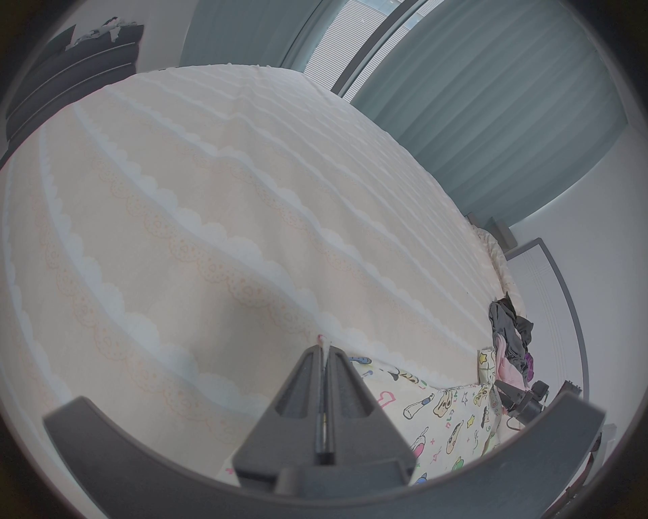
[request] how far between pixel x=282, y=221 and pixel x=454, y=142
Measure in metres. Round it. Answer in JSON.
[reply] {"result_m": 1.43}
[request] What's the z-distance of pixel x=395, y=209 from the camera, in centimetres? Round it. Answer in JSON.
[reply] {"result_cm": 31}
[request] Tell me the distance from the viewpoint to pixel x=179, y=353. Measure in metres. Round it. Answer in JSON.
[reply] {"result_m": 0.08}
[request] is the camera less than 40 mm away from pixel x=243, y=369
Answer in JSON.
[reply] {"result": false}
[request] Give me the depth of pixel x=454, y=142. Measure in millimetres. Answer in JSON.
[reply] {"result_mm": 900}
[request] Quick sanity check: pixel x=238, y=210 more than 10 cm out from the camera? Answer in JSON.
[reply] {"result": true}
